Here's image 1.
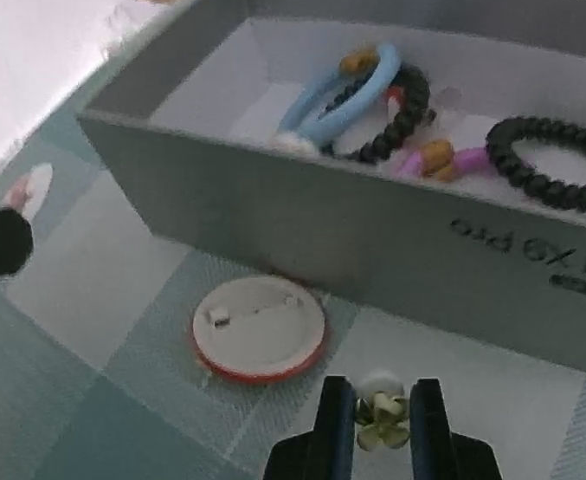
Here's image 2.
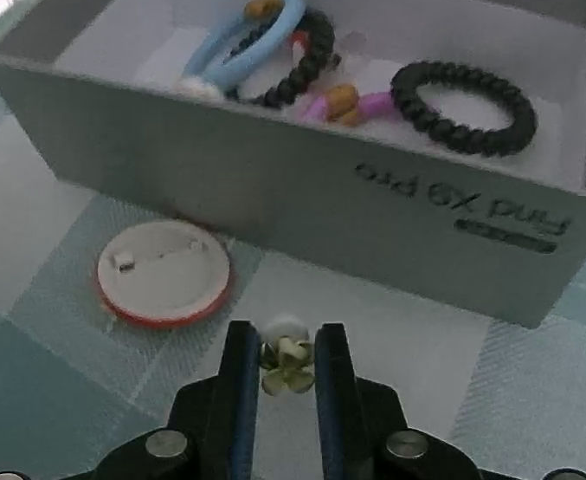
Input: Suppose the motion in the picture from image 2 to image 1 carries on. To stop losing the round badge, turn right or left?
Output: right
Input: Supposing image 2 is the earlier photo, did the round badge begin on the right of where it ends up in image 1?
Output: no
